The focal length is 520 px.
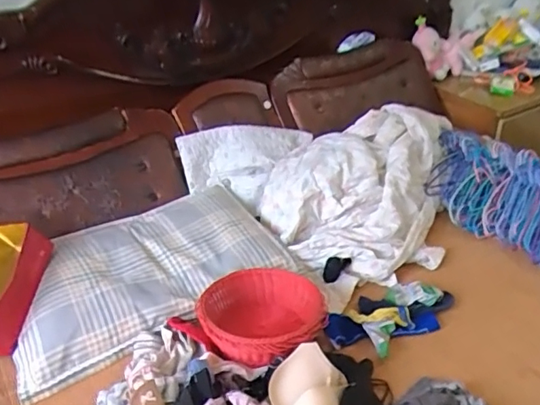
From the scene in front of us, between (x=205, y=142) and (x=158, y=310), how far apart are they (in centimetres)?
56.1

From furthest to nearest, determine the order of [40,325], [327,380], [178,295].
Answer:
[178,295] > [40,325] > [327,380]

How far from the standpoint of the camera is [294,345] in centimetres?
104.3

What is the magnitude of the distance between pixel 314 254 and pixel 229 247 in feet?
0.723

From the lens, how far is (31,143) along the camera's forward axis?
4.910ft

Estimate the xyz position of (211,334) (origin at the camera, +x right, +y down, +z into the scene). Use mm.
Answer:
(-121, 275, 1086)

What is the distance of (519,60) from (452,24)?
30.9 cm

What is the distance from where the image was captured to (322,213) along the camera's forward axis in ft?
4.683

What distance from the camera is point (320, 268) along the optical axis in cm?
134.7

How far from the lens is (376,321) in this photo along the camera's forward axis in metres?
1.168

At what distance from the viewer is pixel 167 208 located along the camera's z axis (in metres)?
1.476

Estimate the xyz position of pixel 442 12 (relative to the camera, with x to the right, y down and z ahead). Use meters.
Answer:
(0.689, -0.758, 2.083)

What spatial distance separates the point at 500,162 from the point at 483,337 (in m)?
0.571

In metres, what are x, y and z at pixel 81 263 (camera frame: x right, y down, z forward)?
(-0.451, 0.146, 1.252)

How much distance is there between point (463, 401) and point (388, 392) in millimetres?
142

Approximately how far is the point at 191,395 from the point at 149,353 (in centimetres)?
19.1

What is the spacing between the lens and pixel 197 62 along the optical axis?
5.766 feet

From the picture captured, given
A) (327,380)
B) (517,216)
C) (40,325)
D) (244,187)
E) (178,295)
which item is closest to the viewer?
(327,380)

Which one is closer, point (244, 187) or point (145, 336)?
point (145, 336)

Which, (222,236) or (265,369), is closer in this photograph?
(265,369)

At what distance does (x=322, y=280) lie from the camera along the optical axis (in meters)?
1.333

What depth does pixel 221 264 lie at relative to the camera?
1.330 m

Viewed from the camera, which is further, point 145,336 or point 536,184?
point 536,184
